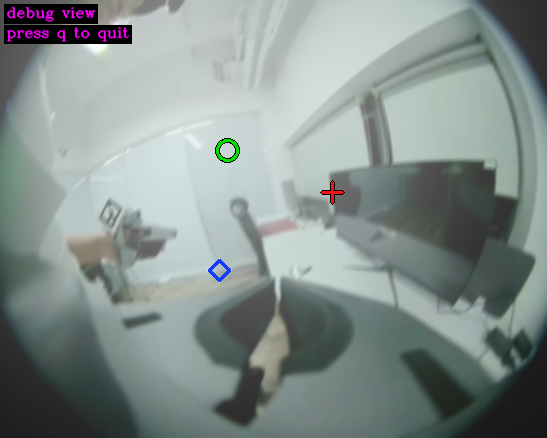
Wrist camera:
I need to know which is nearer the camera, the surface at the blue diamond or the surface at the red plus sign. the surface at the red plus sign
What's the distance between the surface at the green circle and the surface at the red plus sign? 174cm
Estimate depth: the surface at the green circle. 174cm
